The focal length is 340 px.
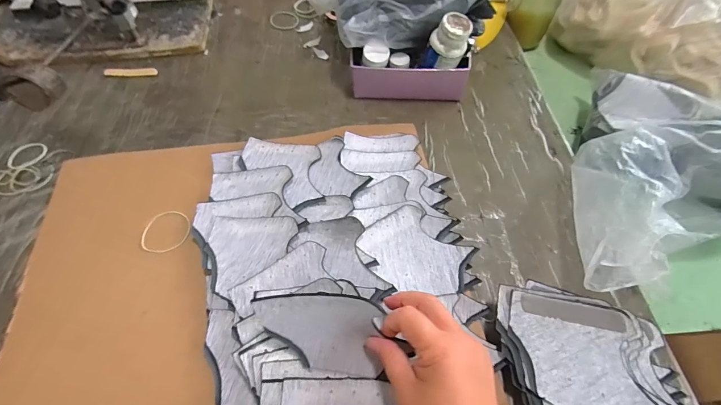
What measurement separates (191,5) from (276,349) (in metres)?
0.643

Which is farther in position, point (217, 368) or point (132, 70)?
point (132, 70)

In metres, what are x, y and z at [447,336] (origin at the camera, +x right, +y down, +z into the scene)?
(0.064, 0.099, 0.251)

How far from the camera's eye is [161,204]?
1.415 ft

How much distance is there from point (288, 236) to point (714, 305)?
0.521 m

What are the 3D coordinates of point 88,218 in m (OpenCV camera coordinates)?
(-0.329, 0.020, 0.413)

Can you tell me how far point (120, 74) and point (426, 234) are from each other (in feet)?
1.857

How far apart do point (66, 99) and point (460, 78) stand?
1.987 feet

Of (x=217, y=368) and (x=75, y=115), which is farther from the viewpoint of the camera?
(x=75, y=115)

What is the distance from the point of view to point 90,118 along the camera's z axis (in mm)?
526

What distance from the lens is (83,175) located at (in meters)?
0.456

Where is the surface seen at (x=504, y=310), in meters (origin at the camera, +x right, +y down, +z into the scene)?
(0.138, 0.104, 0.327)

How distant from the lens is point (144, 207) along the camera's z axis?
0.427 meters

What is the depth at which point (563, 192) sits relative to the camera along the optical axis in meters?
0.428

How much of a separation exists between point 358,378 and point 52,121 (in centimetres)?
58.2

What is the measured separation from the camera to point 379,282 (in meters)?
0.349

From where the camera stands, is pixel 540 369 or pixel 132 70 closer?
pixel 540 369

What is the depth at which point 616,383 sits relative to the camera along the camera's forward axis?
0.293 meters

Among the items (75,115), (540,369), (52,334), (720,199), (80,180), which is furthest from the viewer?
(75,115)

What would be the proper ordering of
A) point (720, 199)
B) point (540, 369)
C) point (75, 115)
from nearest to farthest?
point (540, 369) < point (720, 199) < point (75, 115)

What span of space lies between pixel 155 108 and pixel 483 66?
520mm

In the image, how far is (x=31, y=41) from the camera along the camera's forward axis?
591 millimetres

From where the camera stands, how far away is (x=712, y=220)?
39.5 centimetres
